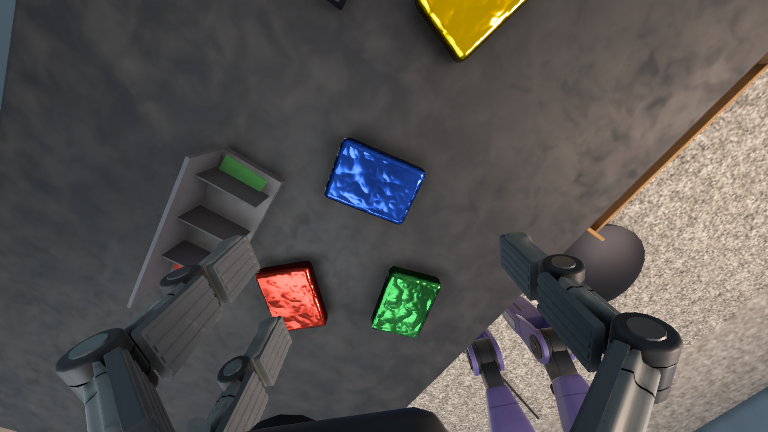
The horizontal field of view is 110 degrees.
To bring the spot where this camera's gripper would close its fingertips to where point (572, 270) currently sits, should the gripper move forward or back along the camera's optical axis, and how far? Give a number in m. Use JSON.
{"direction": "back", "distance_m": 0.045}

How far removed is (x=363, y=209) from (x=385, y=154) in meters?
0.074

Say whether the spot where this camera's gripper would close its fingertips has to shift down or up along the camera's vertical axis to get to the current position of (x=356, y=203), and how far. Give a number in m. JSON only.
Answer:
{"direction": "up", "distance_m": 0.047}

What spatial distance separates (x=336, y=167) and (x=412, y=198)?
0.331ft

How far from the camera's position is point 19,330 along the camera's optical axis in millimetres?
440

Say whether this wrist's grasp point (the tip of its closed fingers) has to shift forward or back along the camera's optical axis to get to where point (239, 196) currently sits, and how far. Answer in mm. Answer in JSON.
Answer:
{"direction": "forward", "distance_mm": 159}

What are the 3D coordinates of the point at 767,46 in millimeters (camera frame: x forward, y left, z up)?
(309, -435, 192)

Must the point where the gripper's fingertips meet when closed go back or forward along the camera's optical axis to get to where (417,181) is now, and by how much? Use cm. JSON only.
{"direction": "forward", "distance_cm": 18.2}

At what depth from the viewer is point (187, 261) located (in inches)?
13.63

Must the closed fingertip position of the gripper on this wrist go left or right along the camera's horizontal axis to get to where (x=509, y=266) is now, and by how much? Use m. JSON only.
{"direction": "right", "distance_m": 0.064}

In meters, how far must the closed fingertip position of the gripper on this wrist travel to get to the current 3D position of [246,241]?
0.073

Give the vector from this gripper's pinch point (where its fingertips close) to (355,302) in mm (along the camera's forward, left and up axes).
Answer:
(280, 45, -106)

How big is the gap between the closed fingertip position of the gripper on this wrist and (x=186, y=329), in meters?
0.089

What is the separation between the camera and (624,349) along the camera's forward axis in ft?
0.244

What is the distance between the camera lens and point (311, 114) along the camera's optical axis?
0.327 meters

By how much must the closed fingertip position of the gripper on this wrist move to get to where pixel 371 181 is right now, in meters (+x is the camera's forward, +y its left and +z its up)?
(0.181, 0.015, 0.073)

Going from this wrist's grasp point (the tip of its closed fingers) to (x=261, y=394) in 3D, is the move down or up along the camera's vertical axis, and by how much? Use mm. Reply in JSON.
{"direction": "down", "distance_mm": 53}

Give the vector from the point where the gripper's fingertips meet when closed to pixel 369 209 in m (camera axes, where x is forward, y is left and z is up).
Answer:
(0.195, 0.018, 0.039)

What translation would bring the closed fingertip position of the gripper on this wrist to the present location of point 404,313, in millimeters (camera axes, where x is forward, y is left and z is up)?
(257, -31, -116)

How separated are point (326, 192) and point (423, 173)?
0.400 feet
